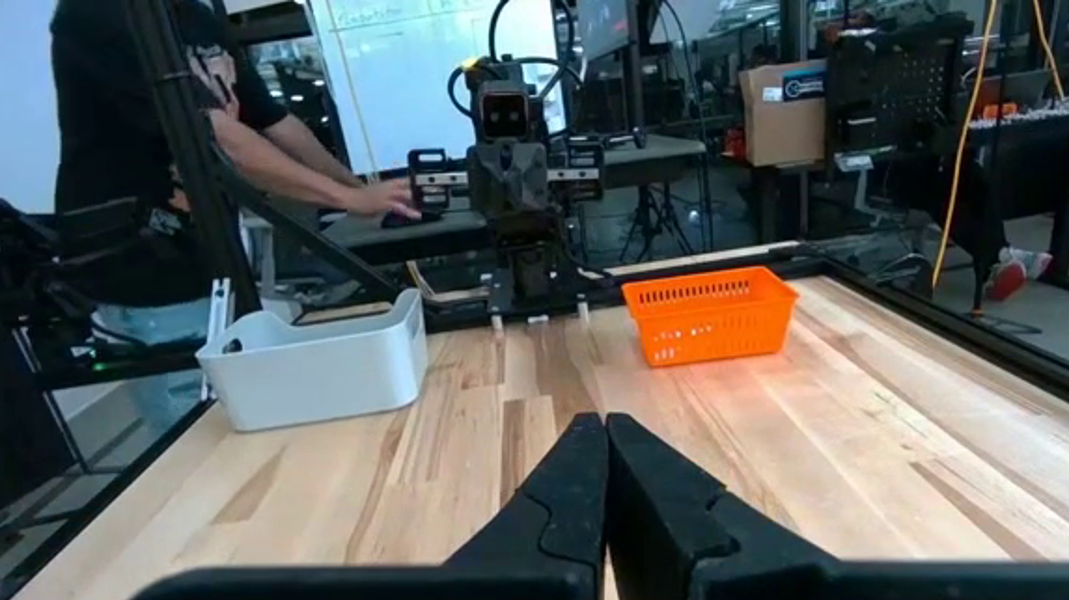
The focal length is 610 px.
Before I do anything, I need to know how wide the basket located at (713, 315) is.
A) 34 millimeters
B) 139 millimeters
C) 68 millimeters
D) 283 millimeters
B)

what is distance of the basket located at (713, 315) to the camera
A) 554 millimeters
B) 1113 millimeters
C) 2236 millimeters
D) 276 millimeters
A)

